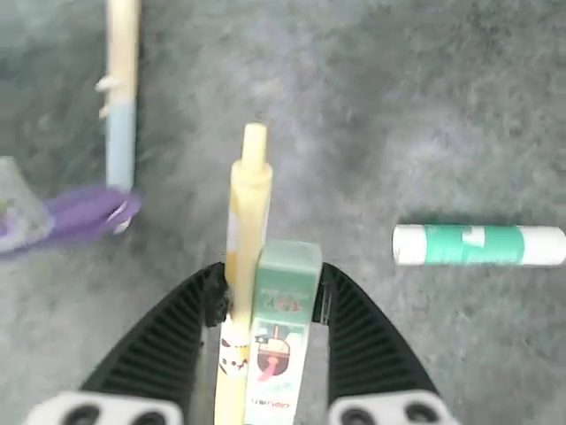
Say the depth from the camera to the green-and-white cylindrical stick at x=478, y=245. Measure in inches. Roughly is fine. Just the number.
8
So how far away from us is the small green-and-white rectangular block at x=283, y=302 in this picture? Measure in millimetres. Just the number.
125
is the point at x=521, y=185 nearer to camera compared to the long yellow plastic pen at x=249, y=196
No.
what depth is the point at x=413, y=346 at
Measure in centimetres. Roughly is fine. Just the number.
24
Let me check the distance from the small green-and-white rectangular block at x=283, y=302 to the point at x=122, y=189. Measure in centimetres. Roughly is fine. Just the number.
12
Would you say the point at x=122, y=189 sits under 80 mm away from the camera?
No.
